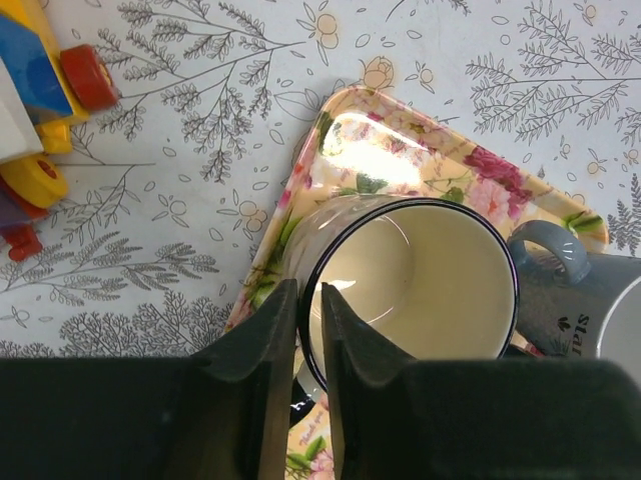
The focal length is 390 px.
### Swiping the cream cup at (430, 270) toward the gripper: right or left, from the camera's view?
left

### After turning this image 90 degrees to the left, is the cream cup at (430, 270) in the top or bottom half?
top

